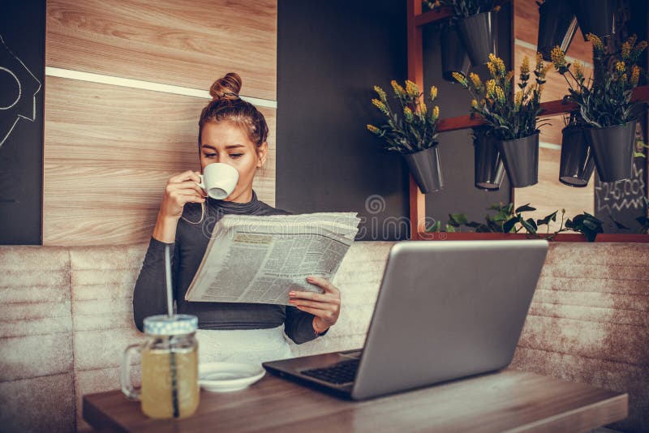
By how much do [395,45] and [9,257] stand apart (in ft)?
6.17

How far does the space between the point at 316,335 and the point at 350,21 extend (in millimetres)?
1462

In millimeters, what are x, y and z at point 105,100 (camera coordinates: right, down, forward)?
(-669, -356, 1625)

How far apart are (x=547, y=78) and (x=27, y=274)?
2.74 meters

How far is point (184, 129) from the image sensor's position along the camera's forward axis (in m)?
1.79

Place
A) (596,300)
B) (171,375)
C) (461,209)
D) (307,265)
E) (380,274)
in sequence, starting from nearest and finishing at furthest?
(171,375), (307,265), (596,300), (380,274), (461,209)

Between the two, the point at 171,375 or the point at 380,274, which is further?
the point at 380,274

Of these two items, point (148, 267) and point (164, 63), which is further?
point (164, 63)

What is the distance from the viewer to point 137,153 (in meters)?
1.69

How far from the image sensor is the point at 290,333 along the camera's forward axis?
63.9 inches

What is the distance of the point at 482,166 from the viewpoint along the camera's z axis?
2027 millimetres

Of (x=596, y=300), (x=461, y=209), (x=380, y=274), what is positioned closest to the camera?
(x=596, y=300)

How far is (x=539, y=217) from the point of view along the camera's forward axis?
2855 millimetres

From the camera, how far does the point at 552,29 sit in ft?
6.00

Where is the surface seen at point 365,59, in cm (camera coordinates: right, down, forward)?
(19, -71, 240)

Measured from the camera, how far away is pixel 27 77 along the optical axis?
1.50 metres

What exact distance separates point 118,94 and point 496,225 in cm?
147

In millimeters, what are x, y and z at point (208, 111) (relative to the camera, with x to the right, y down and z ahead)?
(-352, -320, 1617)

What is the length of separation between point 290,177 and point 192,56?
22.9 inches

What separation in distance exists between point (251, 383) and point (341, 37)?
5.84 feet

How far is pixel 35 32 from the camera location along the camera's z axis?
151 centimetres

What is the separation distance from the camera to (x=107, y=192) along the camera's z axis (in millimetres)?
1628

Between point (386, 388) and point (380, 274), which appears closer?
point (386, 388)
